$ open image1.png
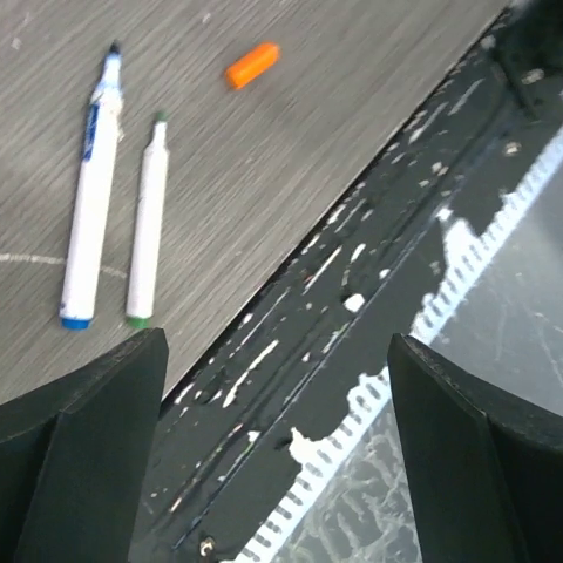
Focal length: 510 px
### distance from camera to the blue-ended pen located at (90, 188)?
about 23.9 centimetres

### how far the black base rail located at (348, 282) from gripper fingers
about 18.9 centimetres

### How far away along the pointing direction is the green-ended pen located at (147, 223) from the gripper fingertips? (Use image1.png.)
about 10.9 centimetres

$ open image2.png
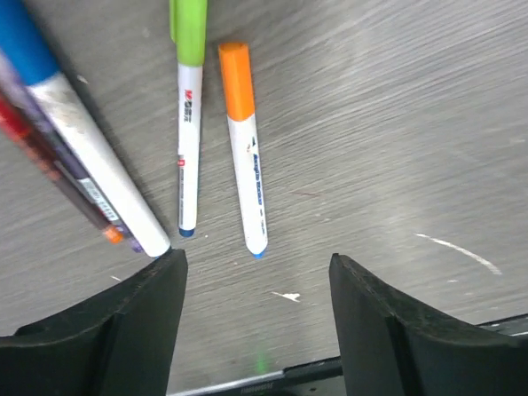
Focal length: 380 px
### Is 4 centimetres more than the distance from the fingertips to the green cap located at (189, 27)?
nope

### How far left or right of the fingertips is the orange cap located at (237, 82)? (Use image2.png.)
left 0.8 centimetres

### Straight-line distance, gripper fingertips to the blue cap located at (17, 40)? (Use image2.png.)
about 12.2 centimetres

